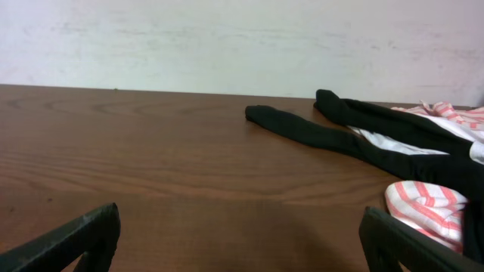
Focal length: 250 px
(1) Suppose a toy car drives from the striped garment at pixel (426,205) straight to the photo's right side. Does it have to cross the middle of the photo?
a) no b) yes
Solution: a) no
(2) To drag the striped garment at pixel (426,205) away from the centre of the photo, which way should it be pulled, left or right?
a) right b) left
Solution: a) right
